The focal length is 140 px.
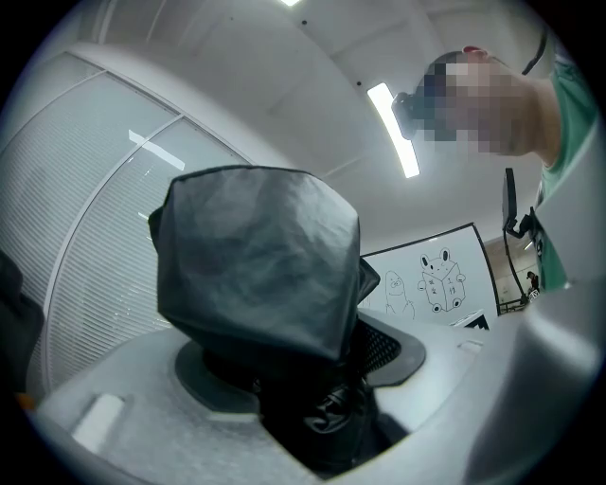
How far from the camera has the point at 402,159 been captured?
138.8 cm

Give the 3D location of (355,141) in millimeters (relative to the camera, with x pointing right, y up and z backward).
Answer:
(774, 1440, -1757)

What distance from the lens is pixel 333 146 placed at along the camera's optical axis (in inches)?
75.11

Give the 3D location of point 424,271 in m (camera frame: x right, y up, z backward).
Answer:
(0.734, -0.184, -0.692)

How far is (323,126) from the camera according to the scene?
1.717 m

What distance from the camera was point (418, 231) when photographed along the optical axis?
206.6cm

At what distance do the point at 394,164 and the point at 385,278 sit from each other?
187.2 centimetres

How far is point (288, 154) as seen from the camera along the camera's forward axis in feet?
5.664

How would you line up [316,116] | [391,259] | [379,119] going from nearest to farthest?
[391,259] < [379,119] < [316,116]

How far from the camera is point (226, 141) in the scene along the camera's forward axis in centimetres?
100.3

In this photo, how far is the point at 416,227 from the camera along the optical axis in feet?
6.839

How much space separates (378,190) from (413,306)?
2.098 meters

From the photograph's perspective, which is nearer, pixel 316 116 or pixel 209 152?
pixel 209 152

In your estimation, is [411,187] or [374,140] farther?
[411,187]

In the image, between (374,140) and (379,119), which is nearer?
(379,119)

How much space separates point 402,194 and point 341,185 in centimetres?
108.6

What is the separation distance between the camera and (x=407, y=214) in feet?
7.150

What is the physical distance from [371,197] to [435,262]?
1.971 meters

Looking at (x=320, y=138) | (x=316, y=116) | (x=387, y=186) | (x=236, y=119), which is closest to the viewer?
(x=236, y=119)

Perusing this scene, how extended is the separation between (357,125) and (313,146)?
712 mm

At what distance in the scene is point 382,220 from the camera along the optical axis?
258.7cm

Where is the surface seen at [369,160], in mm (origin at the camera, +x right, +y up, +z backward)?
(1029, 1224, -1891)

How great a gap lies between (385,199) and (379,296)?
2.061m
